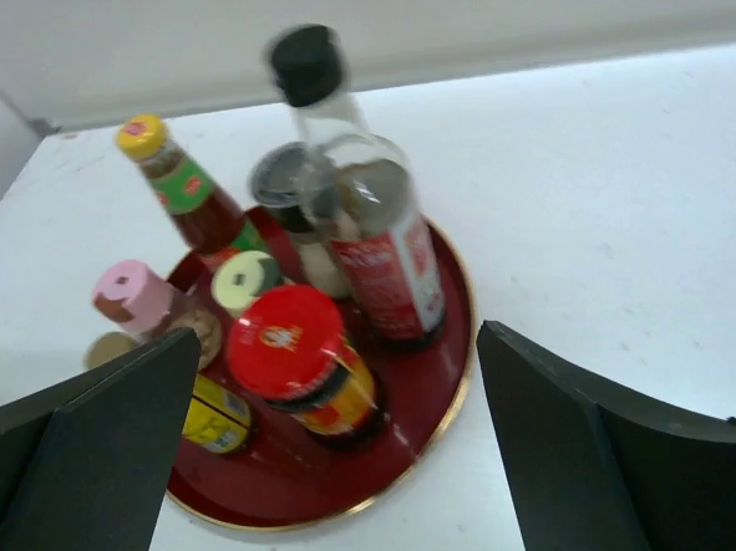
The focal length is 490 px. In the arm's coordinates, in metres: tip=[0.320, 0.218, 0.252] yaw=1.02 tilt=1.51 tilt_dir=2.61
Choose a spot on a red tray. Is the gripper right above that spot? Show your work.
Red tray: at (285, 484)
Spot straight below the gripper: (441, 495)
Error right in the picture ≈ -0.111 m
Error up in the picture ≈ 0.014 m
Picture right, in the arm's axes = (cos(yaw), sin(yaw)) = (cos(1.02), sin(1.02)) = (0.523, 0.852)
Picture up, in the arm's axes = (-sin(yaw), cos(yaw)) = (-0.852, 0.523)
Move = error right × picture right + error up × picture up = -0.111 × (0.523, 0.852) + 0.014 × (-0.852, 0.523) = (-0.070, -0.087) m
New position = tip + move = (0.320, 0.218) + (-0.070, -0.087) = (0.250, 0.131) m
Distance to move = √((-0.070)² + (-0.087)²) = 0.112 m
Lined up (within 0.02 m)? 0.112 ≥ 0.02, so no
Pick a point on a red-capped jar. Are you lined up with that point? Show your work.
Red-capped jar: at (292, 355)
Spot straight below the gripper: (441, 495)
Error right in the picture ≈ -0.053 m
Error up in the picture ≈ 0.045 m
Picture right, in the arm's axes = (cos(yaw), sin(yaw)) = (cos(1.02), sin(1.02)) = (0.523, 0.852)
Picture up, in the arm's axes = (-sin(yaw), cos(yaw)) = (-0.852, 0.523)
Move = error right × picture right + error up × picture up = -0.053 × (0.523, 0.852) + 0.045 × (-0.852, 0.523) = (-0.066, -0.022) m
New position = tip + move = (0.320, 0.218) + (-0.066, -0.022) = (0.254, 0.196) m
Distance to move = √((-0.066)² + (-0.022)²) = 0.070 m
Lined up (within 0.02 m)? 0.070 ≥ 0.02, so no
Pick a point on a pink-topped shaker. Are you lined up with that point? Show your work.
Pink-topped shaker: at (131, 295)
Spot straight below the gripper: (441, 495)
Error right in the picture ≈ -0.194 m
Error up in the picture ≈ 0.124 m
Picture right, in the arm's axes = (cos(yaw), sin(yaw)) = (cos(1.02), sin(1.02)) = (0.523, 0.852)
Picture up, in the arm's axes = (-sin(yaw), cos(yaw)) = (-0.852, 0.523)
Move = error right × picture right + error up × picture up = -0.194 × (0.523, 0.852) + 0.124 × (-0.852, 0.523) = (-0.207, -0.100) m
New position = tip + move = (0.320, 0.218) + (-0.207, -0.100) = (0.113, 0.118) m
Distance to move = √((-0.207)² + (-0.100)²) = 0.230 m
Lined up (within 0.02 m)? 0.230 ≥ 0.02, so no
